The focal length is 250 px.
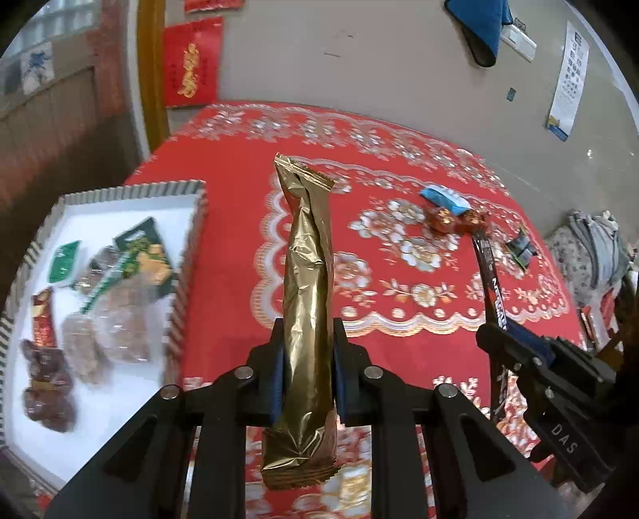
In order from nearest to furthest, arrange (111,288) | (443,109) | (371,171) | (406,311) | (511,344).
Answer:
(511,344) → (111,288) → (406,311) → (371,171) → (443,109)

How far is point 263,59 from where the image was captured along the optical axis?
1.501 feet

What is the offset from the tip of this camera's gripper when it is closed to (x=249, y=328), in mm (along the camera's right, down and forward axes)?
(-46, 18, 59)

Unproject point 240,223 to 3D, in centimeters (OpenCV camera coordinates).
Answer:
(-7.3, -4.2, 25.9)

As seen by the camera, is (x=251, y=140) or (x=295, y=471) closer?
(x=295, y=471)

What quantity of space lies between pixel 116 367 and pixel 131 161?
636 millimetres

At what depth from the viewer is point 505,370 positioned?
110mm

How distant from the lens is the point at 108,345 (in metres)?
0.121

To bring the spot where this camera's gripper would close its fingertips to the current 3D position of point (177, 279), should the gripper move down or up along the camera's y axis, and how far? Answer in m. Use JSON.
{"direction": "up", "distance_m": 0.022}

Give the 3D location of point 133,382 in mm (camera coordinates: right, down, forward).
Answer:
(-134, 93, 137)

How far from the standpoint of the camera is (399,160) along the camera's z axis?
1.404 ft

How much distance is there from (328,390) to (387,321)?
0.137 metres

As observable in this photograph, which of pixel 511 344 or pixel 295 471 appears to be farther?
pixel 511 344

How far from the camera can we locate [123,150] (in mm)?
468

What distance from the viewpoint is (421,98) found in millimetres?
520

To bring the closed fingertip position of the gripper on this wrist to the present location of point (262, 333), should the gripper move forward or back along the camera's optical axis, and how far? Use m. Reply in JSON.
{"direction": "forward", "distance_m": 0.058}

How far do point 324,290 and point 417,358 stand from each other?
0.470 feet

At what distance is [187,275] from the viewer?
0.188 meters

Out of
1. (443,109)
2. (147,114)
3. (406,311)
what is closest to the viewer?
(406,311)

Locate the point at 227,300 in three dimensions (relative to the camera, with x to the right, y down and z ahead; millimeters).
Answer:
(-68, 33, 201)

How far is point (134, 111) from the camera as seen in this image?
0.437 metres

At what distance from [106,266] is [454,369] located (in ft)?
1.064

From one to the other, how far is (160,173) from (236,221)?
0.168 m

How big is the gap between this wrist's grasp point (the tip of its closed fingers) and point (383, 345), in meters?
0.101

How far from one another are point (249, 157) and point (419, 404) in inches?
14.54

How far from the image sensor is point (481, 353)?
20.1cm

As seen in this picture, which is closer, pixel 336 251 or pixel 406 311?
pixel 406 311
